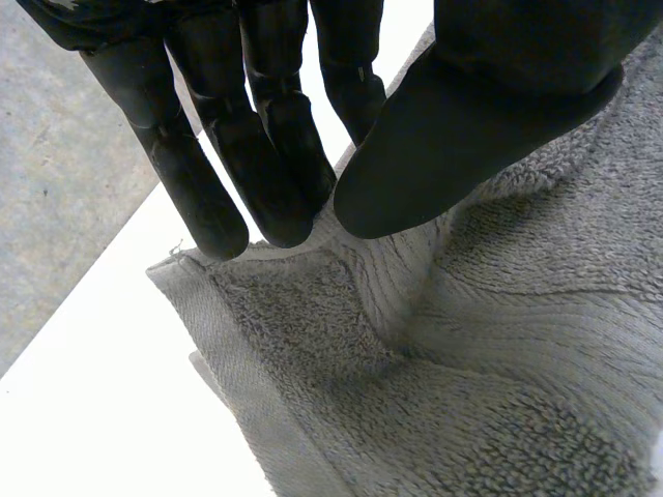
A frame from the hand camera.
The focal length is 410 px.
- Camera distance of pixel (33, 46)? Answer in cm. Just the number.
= 48.7
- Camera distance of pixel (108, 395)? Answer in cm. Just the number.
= 39.1
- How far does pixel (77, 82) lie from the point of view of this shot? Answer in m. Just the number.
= 0.520
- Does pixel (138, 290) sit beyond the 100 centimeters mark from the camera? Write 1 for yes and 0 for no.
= 0
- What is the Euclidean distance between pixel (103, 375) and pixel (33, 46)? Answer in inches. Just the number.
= 15.9
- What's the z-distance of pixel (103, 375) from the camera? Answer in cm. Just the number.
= 41.2
